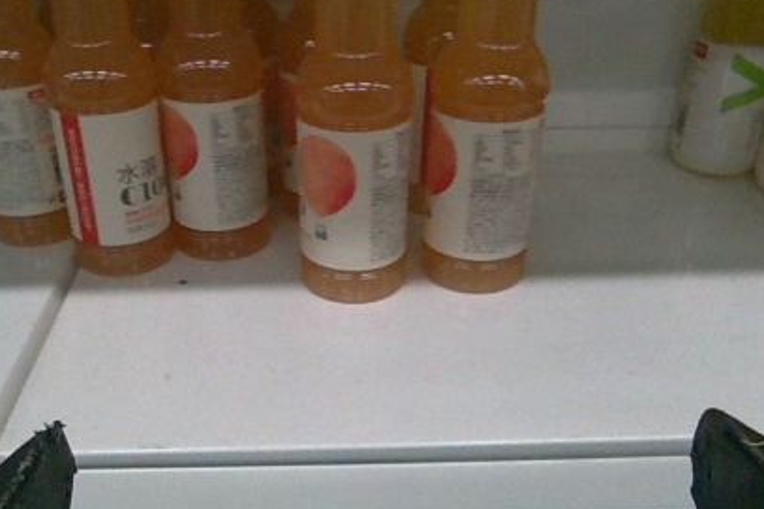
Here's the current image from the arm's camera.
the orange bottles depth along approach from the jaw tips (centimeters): 29.8
